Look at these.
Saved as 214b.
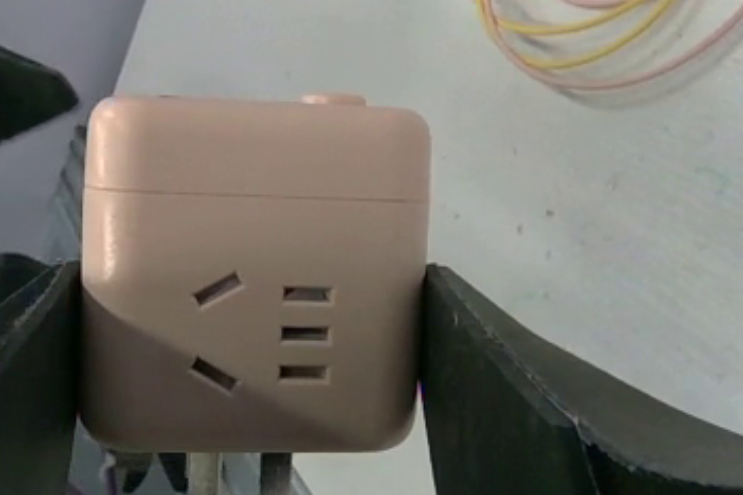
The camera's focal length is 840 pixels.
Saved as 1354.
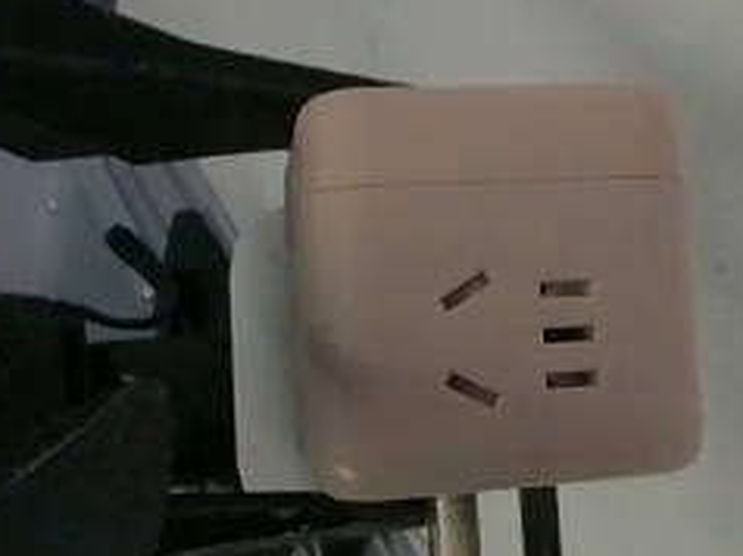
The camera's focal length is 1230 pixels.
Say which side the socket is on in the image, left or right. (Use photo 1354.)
right
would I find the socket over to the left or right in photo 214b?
left
